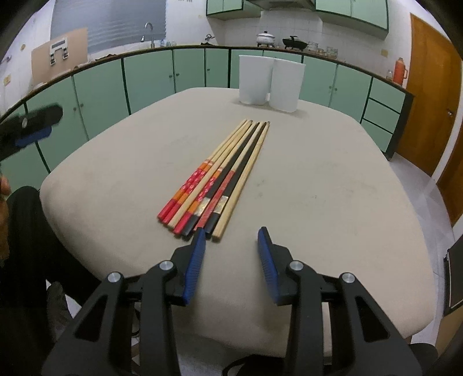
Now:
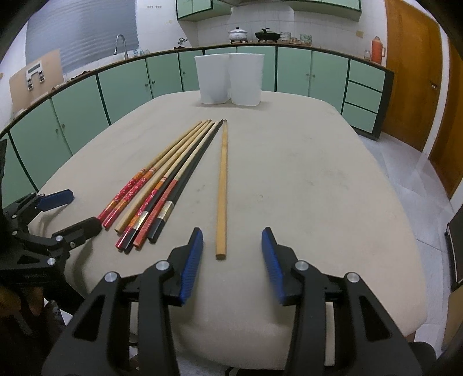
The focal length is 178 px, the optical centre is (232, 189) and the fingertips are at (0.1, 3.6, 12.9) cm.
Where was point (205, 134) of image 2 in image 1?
[252, 132]
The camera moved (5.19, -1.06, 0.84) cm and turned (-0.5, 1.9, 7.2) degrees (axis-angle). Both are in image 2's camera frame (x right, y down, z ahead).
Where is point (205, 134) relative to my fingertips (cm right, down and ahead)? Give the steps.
Same point in image 1: (252, 132)
Lens distortion: small
Without the rotation = (252, 132) rotated by (0.5, -1.9, -7.2) degrees = (239, 129)
Parallax in x = 239 - 205 = 34 px
Pixels from centre = 239 - 232 = 7 px
Depth = (focal length * move right - pixels from centre * move ahead) / parallax = (178 * 5.19 - 7 * 0.84) / 34 = (923.82 - 5.88) / 34 = 917.94 / 34 = 27.0 cm
Right of the camera: about -4.3 cm
Down from the camera: about -8.8 cm
From the fingertips = (right, down, depth) - fingertips = (-4.3, -8.8, 27.0) - (0.1, 3.6, 12.9) = (-4.4, -12.4, 14.1) cm
Would closing now pinch that exact spot? no
